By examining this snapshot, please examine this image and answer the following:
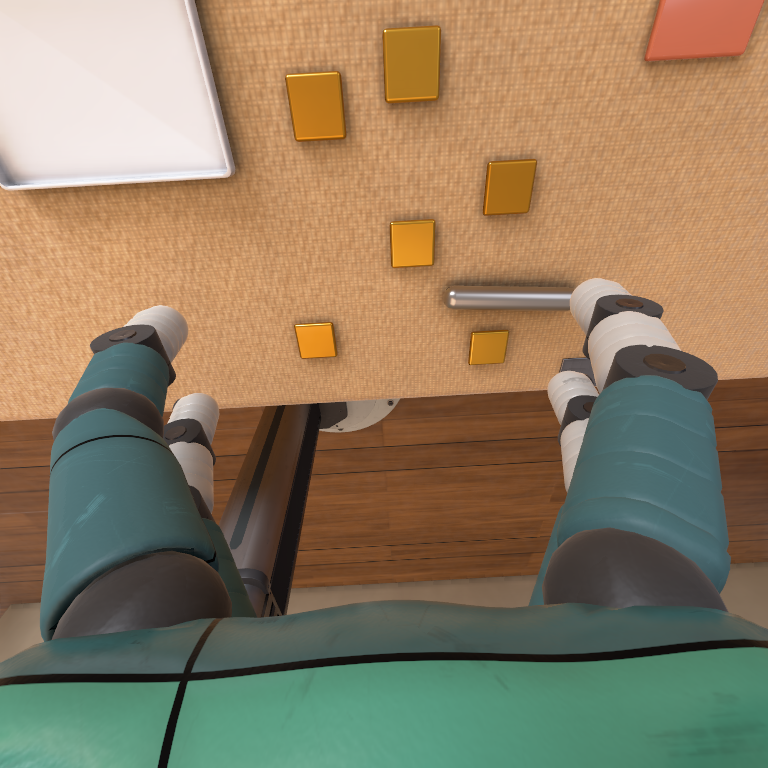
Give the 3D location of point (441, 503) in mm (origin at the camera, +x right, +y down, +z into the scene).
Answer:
(267, 555, 1668)

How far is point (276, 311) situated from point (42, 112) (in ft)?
0.693

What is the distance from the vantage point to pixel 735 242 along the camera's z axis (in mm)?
331

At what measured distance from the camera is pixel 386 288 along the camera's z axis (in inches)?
13.59

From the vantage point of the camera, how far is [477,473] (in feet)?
5.116

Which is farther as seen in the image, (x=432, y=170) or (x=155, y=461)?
(x=432, y=170)

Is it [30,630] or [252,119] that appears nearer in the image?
[252,119]

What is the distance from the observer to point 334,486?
1.579 metres

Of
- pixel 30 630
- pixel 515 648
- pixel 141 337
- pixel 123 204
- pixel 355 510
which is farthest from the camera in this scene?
pixel 30 630

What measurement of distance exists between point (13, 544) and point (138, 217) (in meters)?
2.339

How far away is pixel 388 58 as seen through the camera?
247 millimetres

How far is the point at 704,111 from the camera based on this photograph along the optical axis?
27.5cm

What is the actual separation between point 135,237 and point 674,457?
0.392 metres

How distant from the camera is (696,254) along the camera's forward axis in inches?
13.22

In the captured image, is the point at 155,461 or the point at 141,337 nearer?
the point at 155,461

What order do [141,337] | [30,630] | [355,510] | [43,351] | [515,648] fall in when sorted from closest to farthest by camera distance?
[515,648] < [141,337] < [43,351] < [355,510] < [30,630]

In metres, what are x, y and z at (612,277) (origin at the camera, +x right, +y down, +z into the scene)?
(0.220, -0.103, 0.346)

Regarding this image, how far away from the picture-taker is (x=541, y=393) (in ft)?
4.346

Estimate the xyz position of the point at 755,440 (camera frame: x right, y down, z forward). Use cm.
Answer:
(154.9, 23.6, 149.7)

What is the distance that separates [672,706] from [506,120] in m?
0.342

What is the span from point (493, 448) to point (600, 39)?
1.361 meters

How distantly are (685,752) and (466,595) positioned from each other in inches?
90.70

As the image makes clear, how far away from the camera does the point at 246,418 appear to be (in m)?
1.349
